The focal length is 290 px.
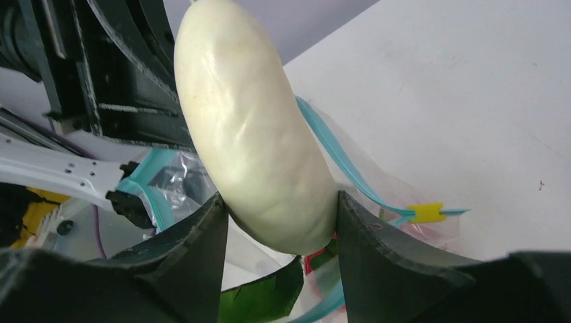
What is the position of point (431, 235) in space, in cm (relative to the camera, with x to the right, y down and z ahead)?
(15.7, 7.7, 31.1)

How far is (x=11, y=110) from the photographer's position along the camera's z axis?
0.613 meters

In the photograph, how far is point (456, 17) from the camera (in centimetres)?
47.8

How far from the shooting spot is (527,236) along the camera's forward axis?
27.6 cm

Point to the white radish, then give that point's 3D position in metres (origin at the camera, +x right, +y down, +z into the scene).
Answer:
[256, 134], at (-0.011, -0.011, 0.108)

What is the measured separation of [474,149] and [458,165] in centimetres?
2.8

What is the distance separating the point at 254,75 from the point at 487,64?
1.405 ft

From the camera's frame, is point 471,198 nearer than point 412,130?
Yes

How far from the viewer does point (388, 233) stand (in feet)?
0.296

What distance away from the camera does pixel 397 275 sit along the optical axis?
64mm

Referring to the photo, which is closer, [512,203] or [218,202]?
[218,202]

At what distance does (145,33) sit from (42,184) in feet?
1.201

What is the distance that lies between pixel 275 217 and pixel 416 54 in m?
0.467

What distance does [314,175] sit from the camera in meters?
0.120

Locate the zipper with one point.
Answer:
[337,158]

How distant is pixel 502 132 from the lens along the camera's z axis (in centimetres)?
34.1

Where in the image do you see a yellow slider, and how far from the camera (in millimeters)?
(427,212), 298 millimeters

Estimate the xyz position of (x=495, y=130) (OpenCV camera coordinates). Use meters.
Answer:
(0.251, -0.040, 0.346)

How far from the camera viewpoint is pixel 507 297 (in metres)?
0.038

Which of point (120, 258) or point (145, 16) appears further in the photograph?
point (145, 16)
